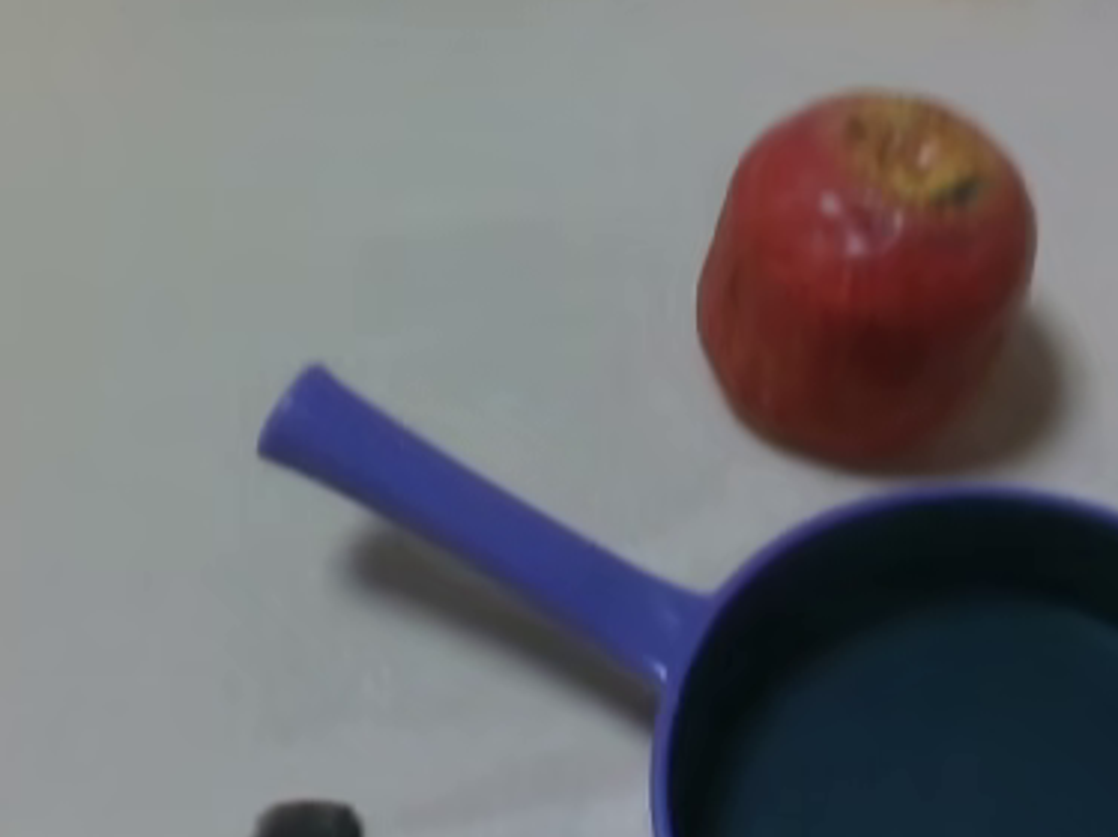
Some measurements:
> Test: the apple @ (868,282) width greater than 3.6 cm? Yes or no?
Yes
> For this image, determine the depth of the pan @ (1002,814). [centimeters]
37.1 cm
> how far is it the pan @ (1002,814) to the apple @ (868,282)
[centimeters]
11.2 cm
